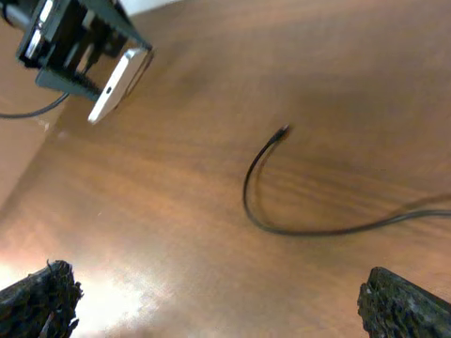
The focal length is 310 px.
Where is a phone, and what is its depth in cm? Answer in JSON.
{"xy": [117, 84], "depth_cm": 25.5}
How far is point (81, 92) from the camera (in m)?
0.325
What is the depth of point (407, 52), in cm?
33.5
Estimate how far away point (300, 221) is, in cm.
31.7
